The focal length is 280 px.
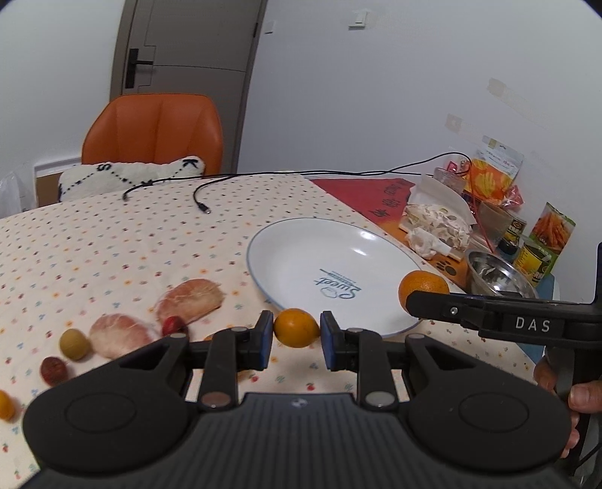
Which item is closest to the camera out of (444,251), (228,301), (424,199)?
(228,301)

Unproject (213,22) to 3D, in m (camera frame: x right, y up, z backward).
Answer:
(-0.514, 1.375, -1.198)

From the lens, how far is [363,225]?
0.487m

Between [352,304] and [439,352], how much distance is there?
8.63 inches

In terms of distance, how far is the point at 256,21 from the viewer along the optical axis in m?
1.337

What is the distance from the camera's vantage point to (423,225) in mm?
484

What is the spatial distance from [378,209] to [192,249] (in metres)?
0.411

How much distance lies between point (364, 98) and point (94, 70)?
1.416 meters

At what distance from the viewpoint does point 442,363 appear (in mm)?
80

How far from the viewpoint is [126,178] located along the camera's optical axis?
2.243 ft

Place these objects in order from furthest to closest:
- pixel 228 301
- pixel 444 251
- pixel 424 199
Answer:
pixel 424 199
pixel 444 251
pixel 228 301

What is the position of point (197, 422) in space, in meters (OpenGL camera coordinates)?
(-0.023, -0.038, -0.051)

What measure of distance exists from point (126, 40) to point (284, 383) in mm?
1730

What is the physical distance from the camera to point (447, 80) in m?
0.715

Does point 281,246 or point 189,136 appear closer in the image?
point 281,246

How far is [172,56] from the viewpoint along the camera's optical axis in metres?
1.198

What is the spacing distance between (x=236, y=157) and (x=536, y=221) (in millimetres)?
1794

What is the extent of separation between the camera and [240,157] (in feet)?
6.001

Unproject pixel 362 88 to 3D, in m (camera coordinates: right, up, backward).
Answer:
(0.259, 0.667, -0.990)

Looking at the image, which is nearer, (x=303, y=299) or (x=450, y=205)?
(x=303, y=299)

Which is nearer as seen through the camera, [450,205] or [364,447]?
[364,447]

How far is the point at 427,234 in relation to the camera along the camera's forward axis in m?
0.429
